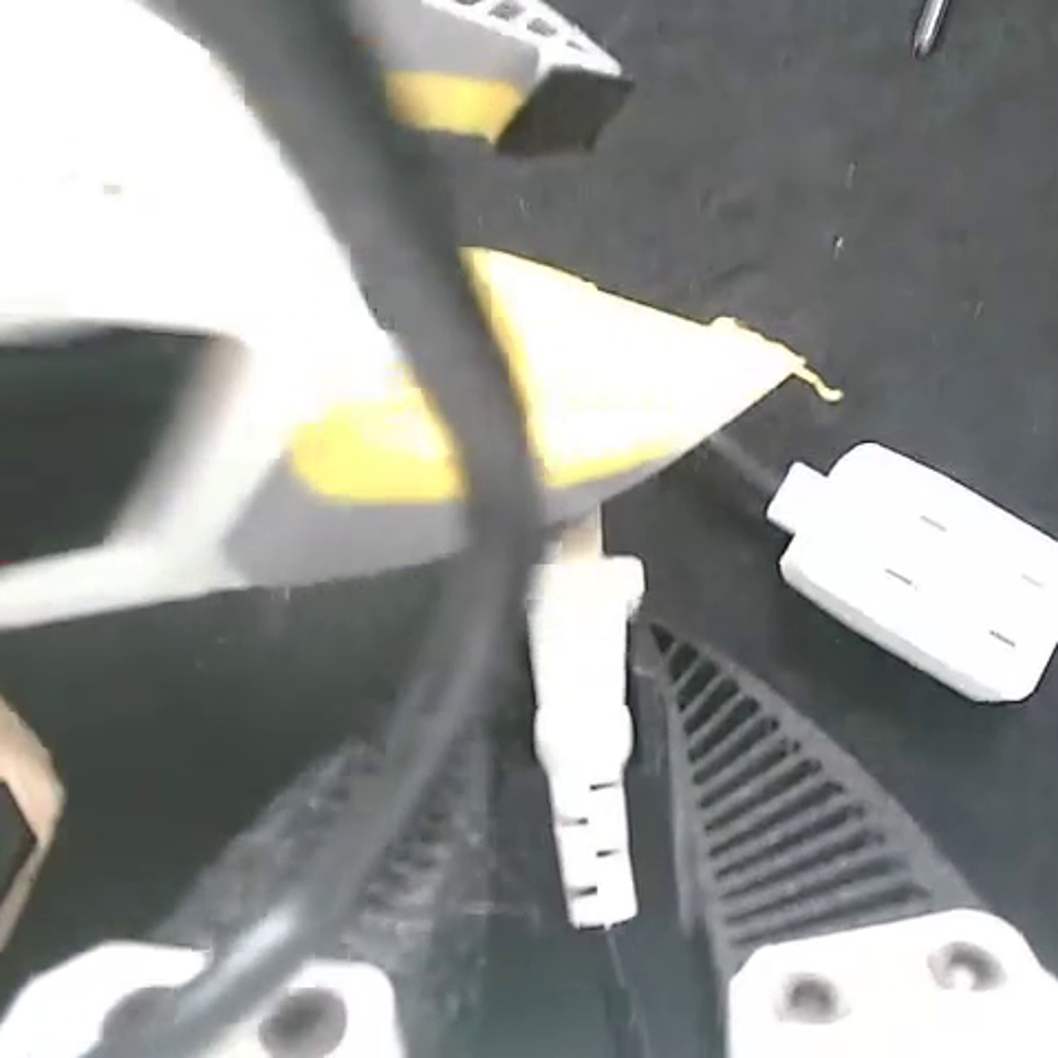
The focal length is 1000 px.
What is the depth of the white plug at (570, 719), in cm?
12.4
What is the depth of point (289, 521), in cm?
8.4
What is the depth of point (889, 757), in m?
0.193
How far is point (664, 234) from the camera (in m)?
0.213
